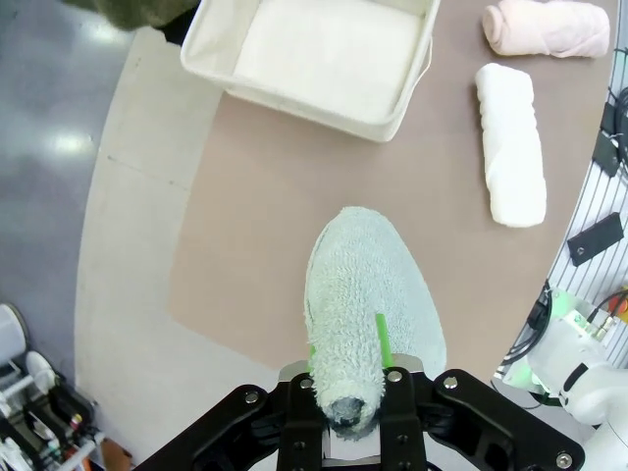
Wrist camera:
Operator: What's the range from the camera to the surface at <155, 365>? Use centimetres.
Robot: 173.9 centimetres.
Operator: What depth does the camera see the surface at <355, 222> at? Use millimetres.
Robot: 216 millimetres.
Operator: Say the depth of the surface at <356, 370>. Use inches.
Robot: 4.2 inches.
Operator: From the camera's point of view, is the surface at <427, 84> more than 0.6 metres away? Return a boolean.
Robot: False
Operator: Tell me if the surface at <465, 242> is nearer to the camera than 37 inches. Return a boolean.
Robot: True
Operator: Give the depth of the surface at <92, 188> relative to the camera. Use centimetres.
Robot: 161.5 centimetres.
